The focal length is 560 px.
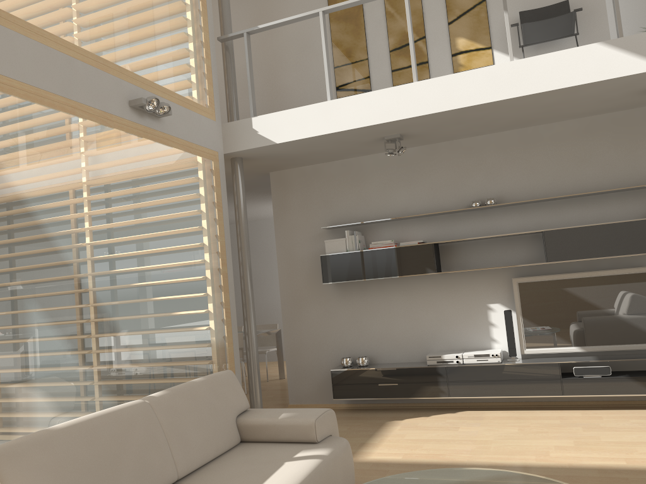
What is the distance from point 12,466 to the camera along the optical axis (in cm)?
208

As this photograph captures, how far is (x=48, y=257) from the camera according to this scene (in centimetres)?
337

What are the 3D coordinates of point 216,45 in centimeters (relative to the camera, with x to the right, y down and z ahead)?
(-131, -240, 683)

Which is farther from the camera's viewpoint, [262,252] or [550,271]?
[262,252]

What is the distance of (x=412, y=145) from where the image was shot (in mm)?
5834

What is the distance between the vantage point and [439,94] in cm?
472

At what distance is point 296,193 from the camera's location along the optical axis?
636 centimetres

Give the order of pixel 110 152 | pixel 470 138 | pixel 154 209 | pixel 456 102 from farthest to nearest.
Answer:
1. pixel 470 138
2. pixel 456 102
3. pixel 154 209
4. pixel 110 152

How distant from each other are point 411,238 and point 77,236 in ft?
11.1

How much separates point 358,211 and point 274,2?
8.87ft

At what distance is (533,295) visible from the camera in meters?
5.34

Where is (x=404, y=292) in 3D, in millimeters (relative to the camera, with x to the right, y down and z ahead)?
(857, 533, 5871)

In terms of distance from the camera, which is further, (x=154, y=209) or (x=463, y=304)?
(x=463, y=304)

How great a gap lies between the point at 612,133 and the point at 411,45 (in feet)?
6.83

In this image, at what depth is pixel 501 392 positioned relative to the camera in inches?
205

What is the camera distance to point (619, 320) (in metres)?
5.06

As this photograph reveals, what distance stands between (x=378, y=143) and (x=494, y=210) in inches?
52.7

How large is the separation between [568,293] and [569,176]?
112 cm

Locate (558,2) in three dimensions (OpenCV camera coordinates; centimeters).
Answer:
(229, -234, 544)

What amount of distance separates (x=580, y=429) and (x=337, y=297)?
2.68 meters

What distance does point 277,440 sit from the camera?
333 centimetres

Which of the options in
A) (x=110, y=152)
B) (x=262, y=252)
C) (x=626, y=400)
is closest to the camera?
(x=110, y=152)

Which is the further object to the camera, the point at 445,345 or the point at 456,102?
the point at 445,345
